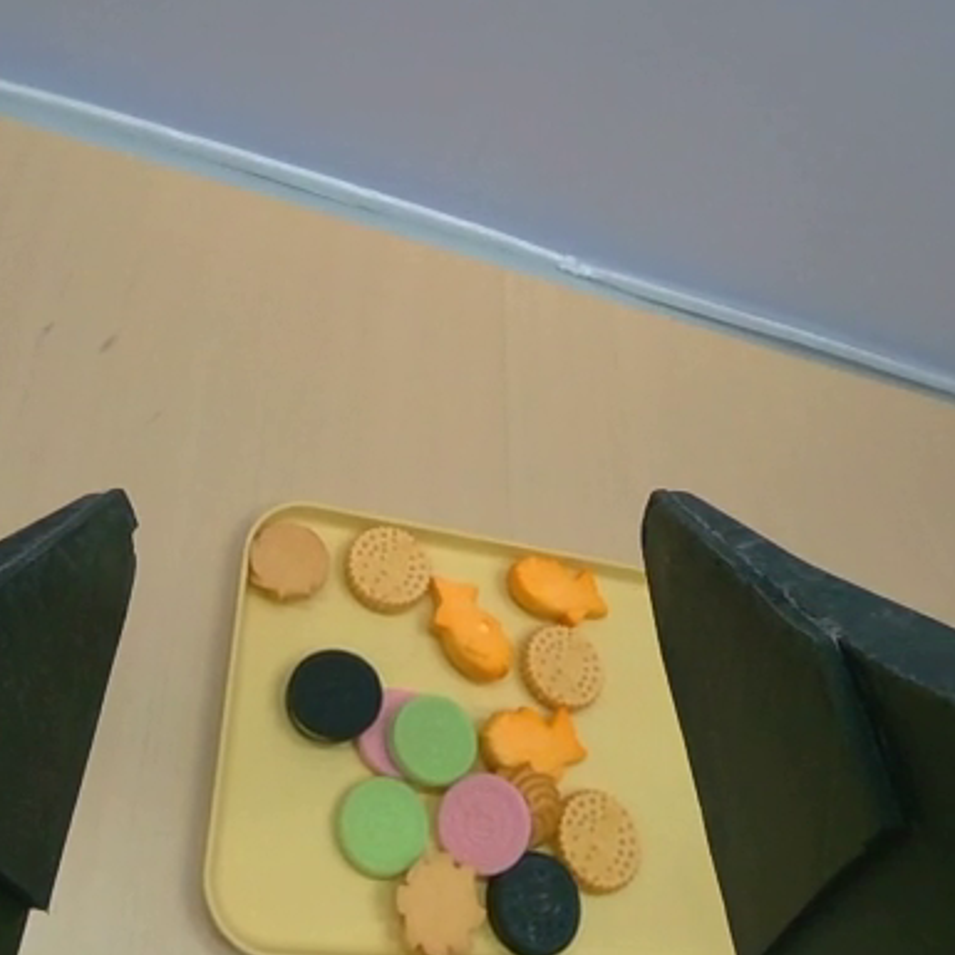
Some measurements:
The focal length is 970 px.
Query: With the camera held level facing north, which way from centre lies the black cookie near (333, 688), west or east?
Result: west
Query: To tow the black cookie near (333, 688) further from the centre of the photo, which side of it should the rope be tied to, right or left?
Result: left
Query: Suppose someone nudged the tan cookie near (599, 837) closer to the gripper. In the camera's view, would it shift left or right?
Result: left
